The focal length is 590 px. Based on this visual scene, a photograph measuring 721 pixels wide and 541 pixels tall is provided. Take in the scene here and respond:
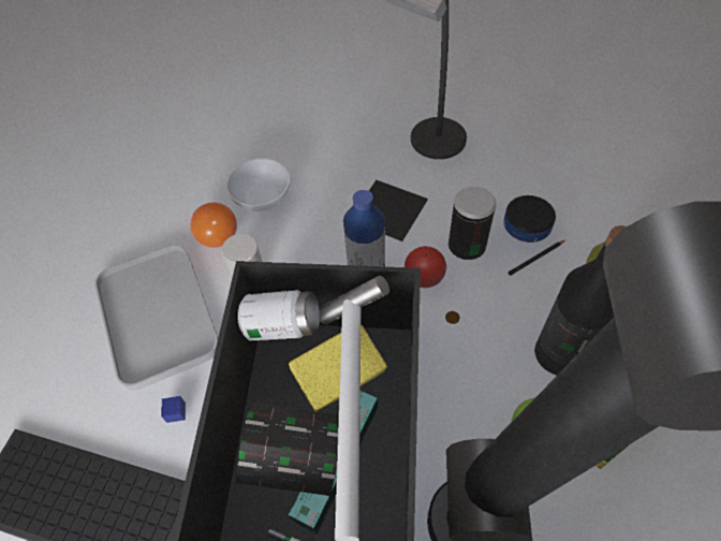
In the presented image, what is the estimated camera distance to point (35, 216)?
112.2cm

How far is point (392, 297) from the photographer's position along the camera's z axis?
2.866 feet

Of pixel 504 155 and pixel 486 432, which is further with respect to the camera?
pixel 504 155

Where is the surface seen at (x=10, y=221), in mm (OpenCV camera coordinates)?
(-669, -93, 1117)

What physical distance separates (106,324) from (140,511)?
1.033 feet

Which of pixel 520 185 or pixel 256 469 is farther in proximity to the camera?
pixel 520 185

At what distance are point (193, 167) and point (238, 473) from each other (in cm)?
66.8

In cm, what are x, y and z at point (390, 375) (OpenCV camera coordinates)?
(4.5, 16.0, 91.0)

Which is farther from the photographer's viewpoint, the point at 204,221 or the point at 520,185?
the point at 520,185

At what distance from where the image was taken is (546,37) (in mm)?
1356

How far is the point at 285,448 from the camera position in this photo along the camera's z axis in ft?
2.31

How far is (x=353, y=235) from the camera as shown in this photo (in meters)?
0.91

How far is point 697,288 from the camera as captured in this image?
28.7cm

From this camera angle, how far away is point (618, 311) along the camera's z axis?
327mm

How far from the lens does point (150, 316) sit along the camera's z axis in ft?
3.23

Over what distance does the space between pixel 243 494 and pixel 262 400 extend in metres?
0.14

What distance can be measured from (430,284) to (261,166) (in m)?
0.41
